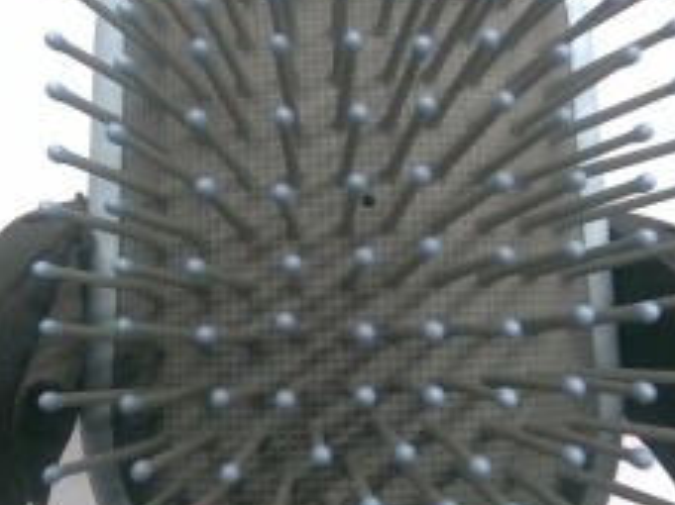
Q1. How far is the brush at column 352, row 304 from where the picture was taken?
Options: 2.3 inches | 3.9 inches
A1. 3.9 inches

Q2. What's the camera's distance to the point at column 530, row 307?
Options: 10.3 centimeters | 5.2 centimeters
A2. 10.3 centimeters

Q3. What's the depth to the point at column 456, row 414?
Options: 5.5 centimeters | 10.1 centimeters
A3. 10.1 centimeters

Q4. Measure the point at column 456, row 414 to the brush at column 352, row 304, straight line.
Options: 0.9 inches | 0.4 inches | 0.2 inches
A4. 0.9 inches

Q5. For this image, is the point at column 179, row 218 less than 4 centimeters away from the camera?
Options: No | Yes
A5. No

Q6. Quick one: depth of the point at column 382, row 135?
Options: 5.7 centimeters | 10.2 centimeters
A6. 10.2 centimeters

